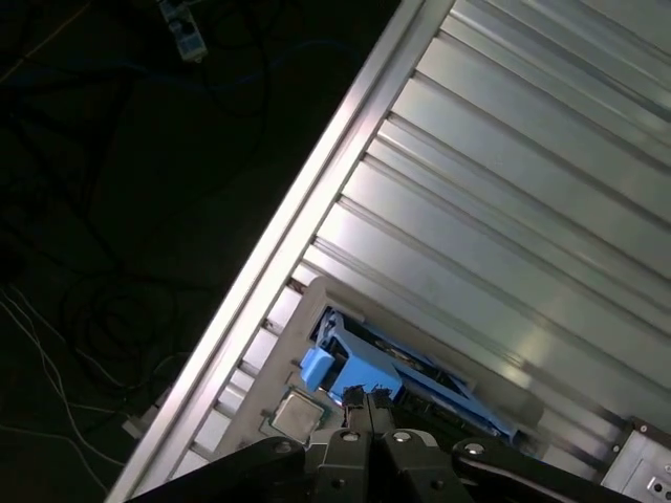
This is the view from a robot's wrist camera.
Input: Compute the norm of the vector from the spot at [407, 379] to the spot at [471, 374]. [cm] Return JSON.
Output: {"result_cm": 14.9}
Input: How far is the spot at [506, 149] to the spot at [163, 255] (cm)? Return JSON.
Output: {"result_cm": 103.8}
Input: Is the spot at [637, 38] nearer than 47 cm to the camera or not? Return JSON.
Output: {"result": true}
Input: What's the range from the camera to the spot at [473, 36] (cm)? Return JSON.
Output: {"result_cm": 33.9}
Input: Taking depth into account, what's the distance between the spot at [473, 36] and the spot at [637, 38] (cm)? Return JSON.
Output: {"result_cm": 13.7}
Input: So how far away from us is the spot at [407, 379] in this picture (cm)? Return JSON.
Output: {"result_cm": 20.8}
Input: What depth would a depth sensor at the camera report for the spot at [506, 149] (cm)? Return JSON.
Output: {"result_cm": 34.0}
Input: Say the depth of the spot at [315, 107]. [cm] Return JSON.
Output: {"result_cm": 116.8}
